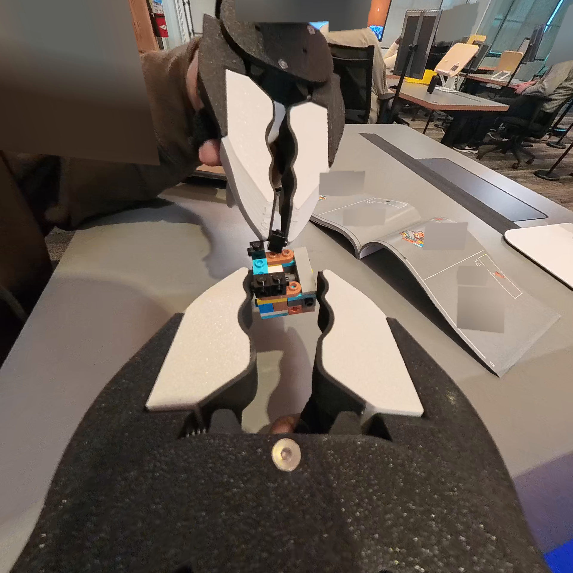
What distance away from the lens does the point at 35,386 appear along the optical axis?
0.173 meters

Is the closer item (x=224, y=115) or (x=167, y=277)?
(x=224, y=115)

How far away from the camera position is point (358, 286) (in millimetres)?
262

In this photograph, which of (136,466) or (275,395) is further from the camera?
(275,395)

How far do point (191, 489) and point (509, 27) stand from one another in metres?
8.450

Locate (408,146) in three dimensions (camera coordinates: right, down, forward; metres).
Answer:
(0.302, -0.347, 0.596)

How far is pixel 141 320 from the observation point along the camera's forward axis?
0.215m

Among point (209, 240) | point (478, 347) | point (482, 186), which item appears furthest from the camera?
point (482, 186)

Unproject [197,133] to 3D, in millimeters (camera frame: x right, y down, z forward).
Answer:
(-57, -98, 154)

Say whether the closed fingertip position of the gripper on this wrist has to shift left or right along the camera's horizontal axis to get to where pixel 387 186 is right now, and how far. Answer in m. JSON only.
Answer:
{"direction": "right", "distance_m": 0.185}

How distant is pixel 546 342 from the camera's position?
0.227m

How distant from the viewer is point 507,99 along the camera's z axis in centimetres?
265.6

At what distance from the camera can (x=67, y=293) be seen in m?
0.230

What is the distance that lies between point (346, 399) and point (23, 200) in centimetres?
33.0

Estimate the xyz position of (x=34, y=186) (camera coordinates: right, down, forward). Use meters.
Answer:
(-0.259, -0.102, 0.246)

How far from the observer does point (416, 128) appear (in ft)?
12.761

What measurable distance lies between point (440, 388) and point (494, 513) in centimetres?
2.7

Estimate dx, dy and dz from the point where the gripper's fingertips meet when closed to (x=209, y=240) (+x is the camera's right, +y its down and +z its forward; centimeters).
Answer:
(-9.5, -4.8, 15.3)

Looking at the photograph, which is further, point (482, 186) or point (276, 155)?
point (482, 186)

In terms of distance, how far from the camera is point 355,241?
0.939ft

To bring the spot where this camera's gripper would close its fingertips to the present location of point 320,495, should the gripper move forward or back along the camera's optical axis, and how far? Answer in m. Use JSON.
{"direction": "back", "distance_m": 0.100}

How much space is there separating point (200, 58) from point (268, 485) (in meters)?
0.181

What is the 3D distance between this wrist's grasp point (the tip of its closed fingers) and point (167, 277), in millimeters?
164

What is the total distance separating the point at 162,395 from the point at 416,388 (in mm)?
70

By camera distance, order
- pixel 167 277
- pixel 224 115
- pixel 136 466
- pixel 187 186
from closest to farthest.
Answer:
pixel 136 466, pixel 224 115, pixel 167 277, pixel 187 186

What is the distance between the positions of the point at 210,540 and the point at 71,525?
0.086 ft

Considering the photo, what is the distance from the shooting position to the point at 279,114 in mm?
166
